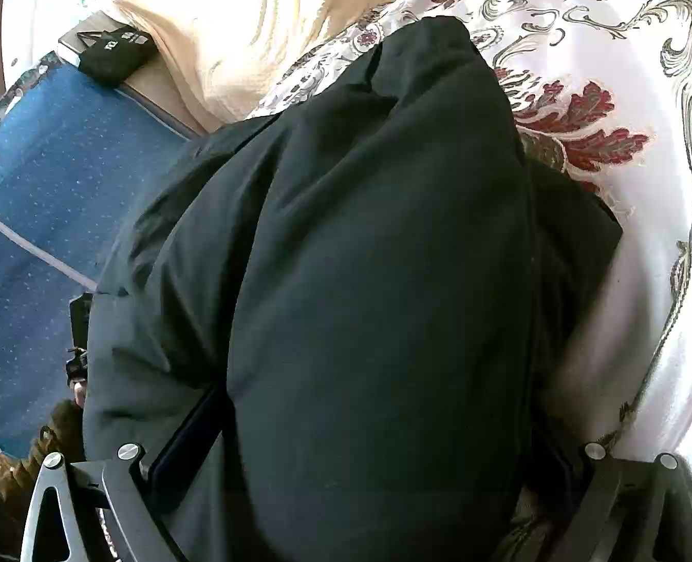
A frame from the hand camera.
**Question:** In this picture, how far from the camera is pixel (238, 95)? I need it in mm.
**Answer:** about 1033 mm

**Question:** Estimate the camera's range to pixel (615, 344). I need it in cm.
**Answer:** about 7.0 cm

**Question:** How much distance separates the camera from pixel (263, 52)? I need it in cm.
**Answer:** about 90.5 cm

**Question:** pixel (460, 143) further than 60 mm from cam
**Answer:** yes

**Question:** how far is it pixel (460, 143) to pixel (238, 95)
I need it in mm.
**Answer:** about 1253 mm

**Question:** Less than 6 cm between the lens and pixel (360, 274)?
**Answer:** no

